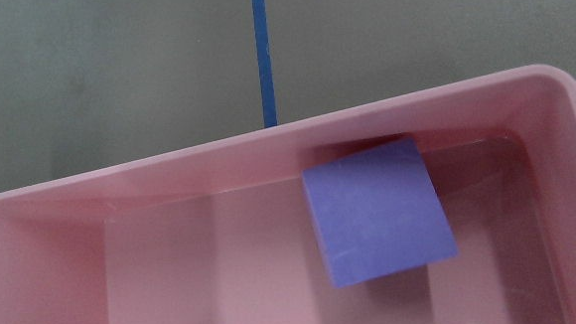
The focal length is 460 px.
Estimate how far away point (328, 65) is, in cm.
32.7
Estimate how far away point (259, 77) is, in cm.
34.6
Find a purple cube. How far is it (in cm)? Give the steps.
Location: (377, 211)
Edges: (358, 152), (396, 272)
Size in the image = sqrt((396 - 358)^2 + (272 - 152)^2) = 126 px
True size: about 6.3 cm
Distance = focal length * true size / size in the image = 460 * 6.3 / 126 = 23.0 cm
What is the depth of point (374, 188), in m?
0.238
